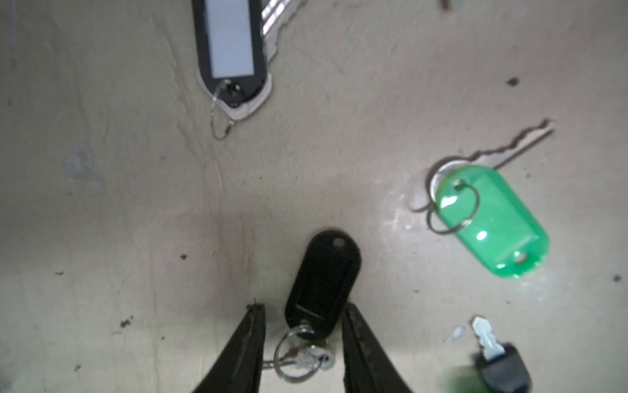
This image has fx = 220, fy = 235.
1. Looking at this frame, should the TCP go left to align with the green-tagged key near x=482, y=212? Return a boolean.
False
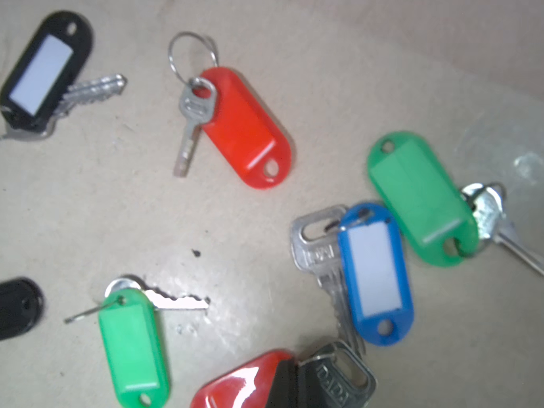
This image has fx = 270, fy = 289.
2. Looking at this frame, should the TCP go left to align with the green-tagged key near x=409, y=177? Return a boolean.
False
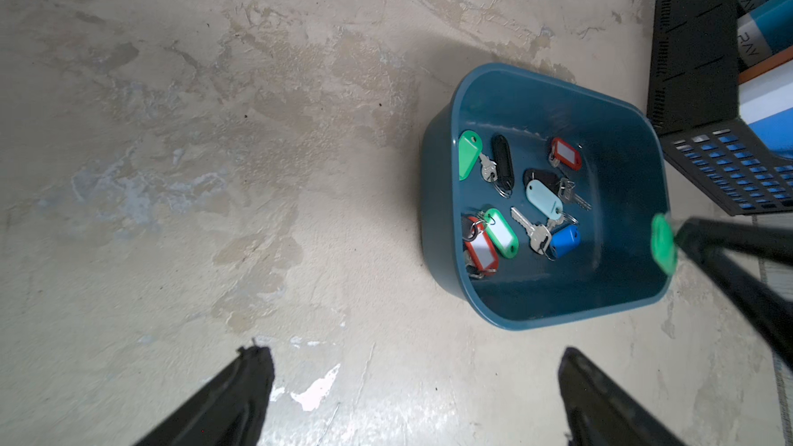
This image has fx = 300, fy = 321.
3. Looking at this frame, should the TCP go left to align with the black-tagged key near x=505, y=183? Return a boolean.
False
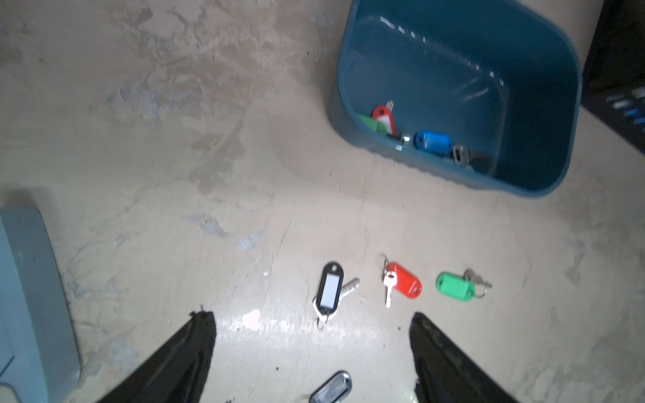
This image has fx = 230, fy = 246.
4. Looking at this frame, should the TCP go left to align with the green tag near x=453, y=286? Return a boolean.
False
